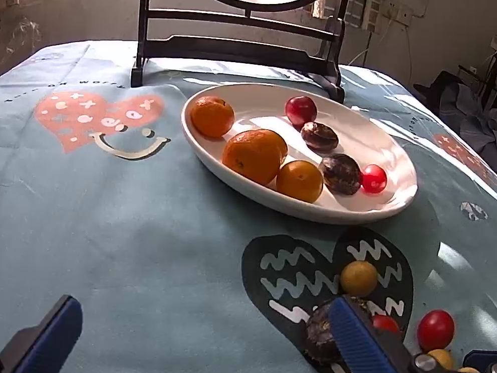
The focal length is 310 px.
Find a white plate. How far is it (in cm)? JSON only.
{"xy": [258, 105], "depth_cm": 37.8}
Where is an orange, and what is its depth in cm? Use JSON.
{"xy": [211, 114], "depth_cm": 29.1}
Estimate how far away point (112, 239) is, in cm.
20.7
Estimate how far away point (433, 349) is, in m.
0.148
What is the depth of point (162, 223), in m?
0.224
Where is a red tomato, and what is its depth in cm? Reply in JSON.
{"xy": [436, 326], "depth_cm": 15.2}
